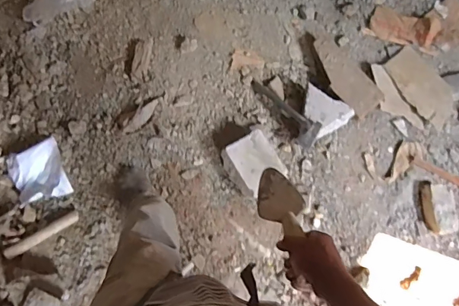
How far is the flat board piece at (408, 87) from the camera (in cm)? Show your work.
Edge pixels: (386, 61), (440, 129)
True size ≈ 27.5 cm
Size in the image = √((440 − 386)² + (129 − 61)²) = 87 px
Focal length ≈ 420 px
Depth = focal length × true size / size in the image = 420 × 27.5 / 87 = 132.8 cm
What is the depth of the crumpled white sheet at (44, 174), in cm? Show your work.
Edge pixels: (43, 140), (63, 197)
True size ≈ 18.3 cm
Size in the image = √((63 − 43)² + (197 − 140)²) = 60 px
Depth = focal length × true size / size in the image = 420 × 18.3 / 60 = 128.1 cm
